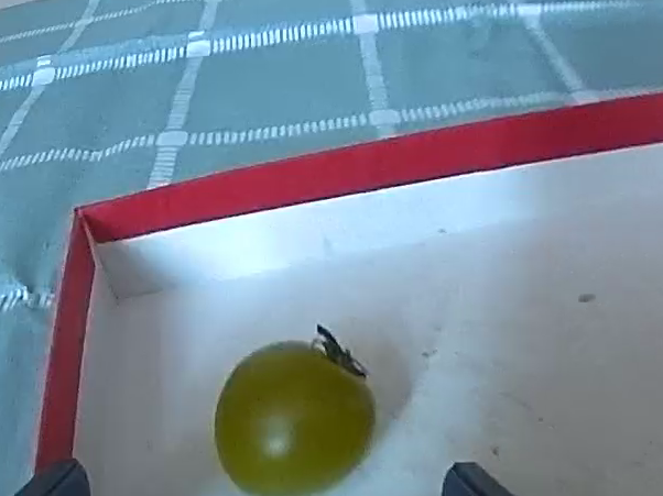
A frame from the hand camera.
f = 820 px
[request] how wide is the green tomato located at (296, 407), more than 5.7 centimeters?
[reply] No
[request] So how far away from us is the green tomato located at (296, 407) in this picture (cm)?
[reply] About 16.8 centimeters
